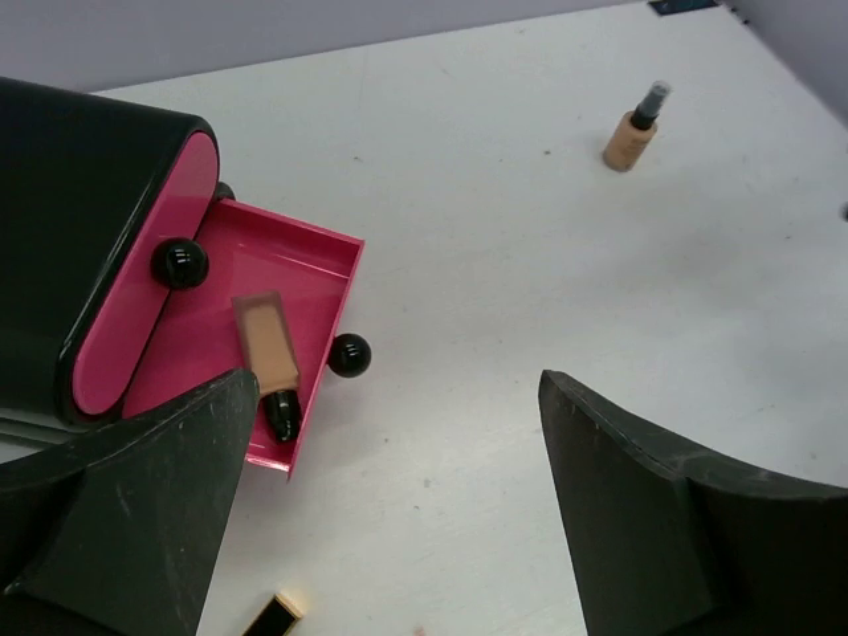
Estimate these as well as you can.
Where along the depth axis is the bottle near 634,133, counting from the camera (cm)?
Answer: About 51.8 centimetres.
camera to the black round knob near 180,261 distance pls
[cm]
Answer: The depth is 28.2 centimetres.
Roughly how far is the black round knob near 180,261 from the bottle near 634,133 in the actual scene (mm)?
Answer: 449 millimetres
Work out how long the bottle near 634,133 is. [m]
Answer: I make the bottle near 634,133 about 0.095 metres.
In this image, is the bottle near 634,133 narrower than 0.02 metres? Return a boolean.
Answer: false
